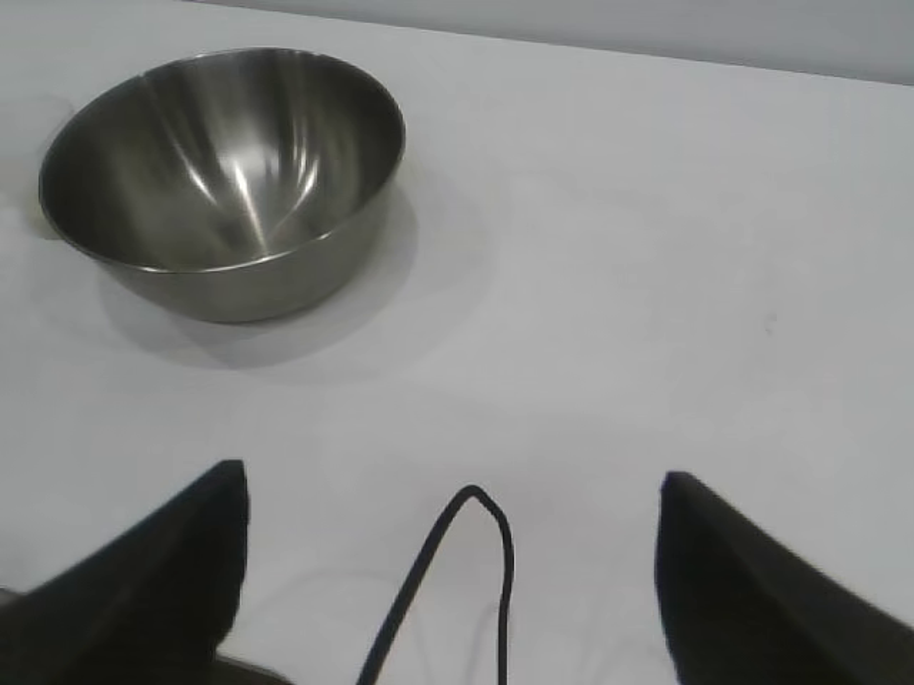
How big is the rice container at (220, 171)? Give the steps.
True span ~ 20.1 cm
Edge pixels: (60, 131), (384, 221)
Span in the image = sqrt((384 - 60)**2 + (221 - 131)**2) = 336 px
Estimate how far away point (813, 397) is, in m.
0.427
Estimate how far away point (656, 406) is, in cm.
42.4
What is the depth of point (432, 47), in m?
0.694
